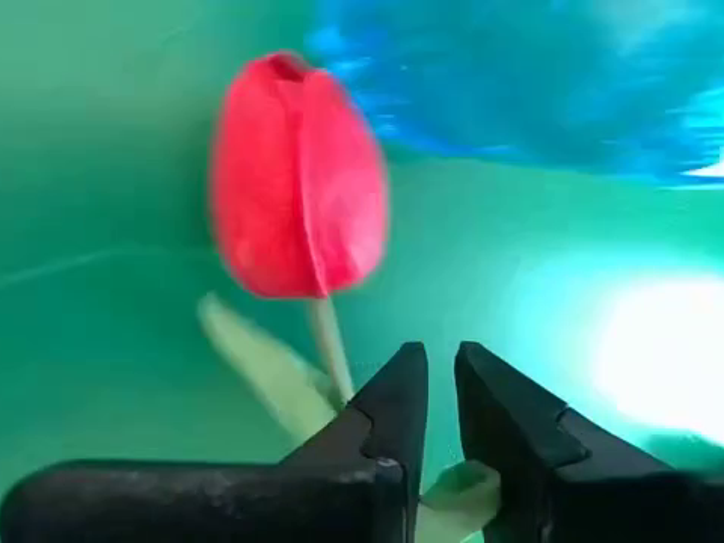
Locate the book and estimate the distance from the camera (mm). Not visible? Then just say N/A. N/A
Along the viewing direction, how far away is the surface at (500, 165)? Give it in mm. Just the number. 148
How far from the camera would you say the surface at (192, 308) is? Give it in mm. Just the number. 119
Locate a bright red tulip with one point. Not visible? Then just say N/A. (296, 178)
